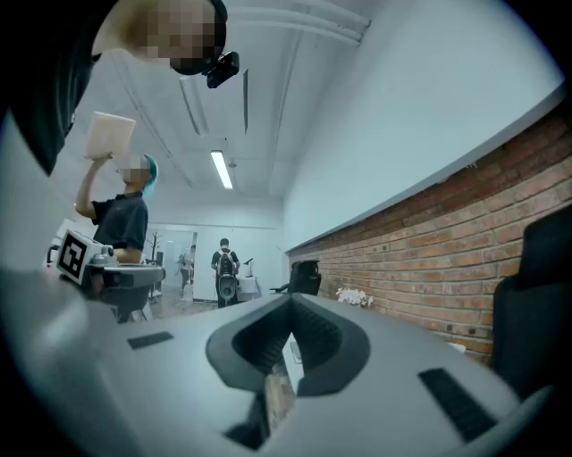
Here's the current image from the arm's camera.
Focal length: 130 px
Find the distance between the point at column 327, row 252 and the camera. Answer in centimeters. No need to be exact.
about 153 cm
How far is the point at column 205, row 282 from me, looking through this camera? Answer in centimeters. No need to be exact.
about 314 cm
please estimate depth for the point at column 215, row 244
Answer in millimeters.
about 3447 mm
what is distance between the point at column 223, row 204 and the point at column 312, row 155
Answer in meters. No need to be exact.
about 3.03 m
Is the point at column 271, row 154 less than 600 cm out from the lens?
yes
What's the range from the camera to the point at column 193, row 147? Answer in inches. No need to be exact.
about 90 in
